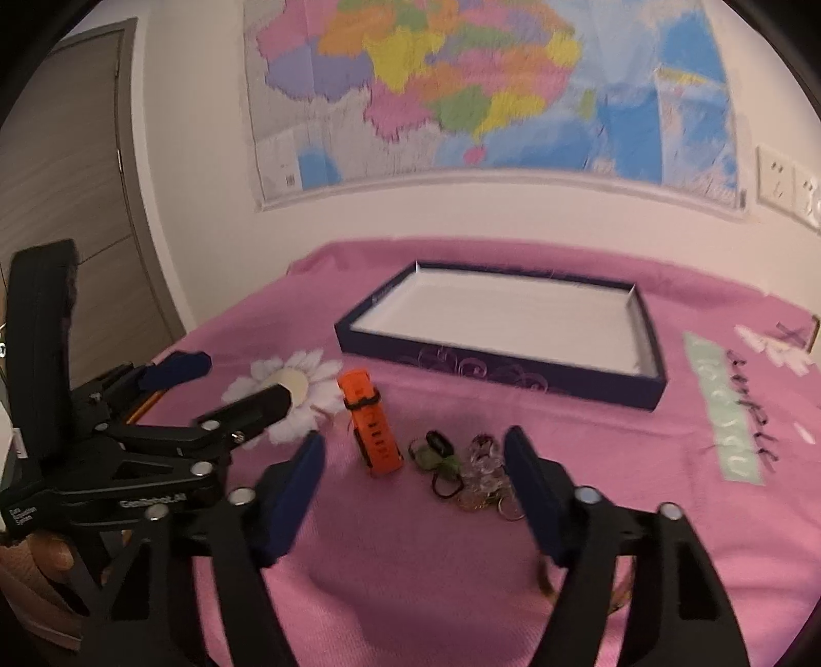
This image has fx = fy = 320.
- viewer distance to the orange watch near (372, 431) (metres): 0.162
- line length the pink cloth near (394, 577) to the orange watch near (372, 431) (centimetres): 8.0
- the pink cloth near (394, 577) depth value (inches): 5.2
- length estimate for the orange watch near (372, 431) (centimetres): 6.4
